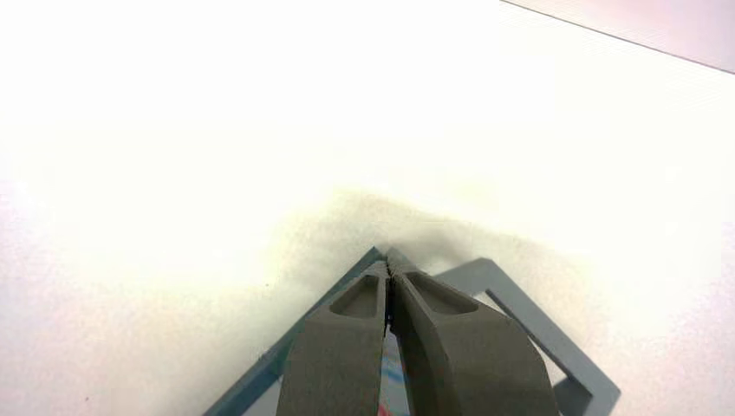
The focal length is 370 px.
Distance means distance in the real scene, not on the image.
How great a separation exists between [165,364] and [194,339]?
32 millimetres

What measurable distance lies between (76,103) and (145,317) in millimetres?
198

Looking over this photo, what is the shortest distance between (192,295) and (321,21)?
0.876 feet

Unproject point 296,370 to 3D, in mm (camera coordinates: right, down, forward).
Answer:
(-13, 32, 70)

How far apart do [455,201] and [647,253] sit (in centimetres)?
17.9

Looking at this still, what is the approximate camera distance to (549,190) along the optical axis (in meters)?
0.325

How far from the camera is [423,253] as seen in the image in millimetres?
318

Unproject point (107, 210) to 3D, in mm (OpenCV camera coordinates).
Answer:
(-224, 4, 318)

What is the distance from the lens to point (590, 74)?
335 mm

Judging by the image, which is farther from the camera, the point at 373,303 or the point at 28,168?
the point at 28,168

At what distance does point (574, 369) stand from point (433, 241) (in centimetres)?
13.5

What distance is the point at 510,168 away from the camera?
0.326 m

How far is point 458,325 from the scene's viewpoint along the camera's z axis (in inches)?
3.25

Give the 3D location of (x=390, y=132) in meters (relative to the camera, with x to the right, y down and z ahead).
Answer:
(0.021, -0.065, 0.325)

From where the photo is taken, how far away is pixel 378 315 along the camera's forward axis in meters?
0.090

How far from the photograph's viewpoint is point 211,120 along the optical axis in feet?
1.061

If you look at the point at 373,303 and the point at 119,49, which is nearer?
the point at 373,303

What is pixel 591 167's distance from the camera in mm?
329

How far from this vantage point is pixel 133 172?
0.320 metres

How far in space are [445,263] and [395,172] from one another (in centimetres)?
8.9

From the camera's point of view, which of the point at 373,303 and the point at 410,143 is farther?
the point at 410,143
